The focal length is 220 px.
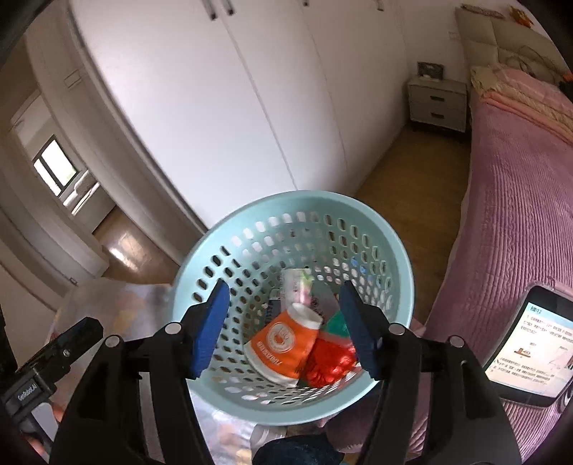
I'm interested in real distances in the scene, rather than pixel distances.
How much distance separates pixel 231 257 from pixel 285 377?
0.19 meters

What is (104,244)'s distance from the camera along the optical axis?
2.18 m

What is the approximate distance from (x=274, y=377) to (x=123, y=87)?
59.2 centimetres

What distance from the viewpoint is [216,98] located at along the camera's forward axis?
461 millimetres

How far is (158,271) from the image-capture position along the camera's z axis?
4.805 feet

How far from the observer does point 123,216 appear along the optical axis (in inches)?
96.71

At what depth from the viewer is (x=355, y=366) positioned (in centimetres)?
24.6

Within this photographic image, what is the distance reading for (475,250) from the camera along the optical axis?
0.31 m

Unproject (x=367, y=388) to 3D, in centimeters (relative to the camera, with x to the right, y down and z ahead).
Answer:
(5.6, 10.9, 11.8)

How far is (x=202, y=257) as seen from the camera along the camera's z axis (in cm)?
27.4

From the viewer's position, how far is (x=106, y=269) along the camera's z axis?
1773mm

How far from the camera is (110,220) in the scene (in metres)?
2.57

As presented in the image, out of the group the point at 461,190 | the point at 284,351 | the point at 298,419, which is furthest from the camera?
the point at 461,190

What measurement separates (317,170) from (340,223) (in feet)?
2.17

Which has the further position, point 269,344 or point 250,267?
point 250,267

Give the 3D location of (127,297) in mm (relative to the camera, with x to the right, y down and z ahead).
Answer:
(-232, 95, 250)

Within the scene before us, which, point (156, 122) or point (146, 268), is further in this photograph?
point (146, 268)

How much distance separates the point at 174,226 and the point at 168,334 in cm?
115.1

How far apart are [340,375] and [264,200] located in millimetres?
254

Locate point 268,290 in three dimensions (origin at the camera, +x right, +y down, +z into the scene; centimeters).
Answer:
(-3.1, 10.2, 37.4)

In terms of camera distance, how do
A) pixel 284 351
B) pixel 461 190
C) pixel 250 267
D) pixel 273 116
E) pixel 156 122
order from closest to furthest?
pixel 284 351 < pixel 250 267 < pixel 156 122 < pixel 273 116 < pixel 461 190

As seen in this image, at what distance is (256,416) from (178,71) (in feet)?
1.97
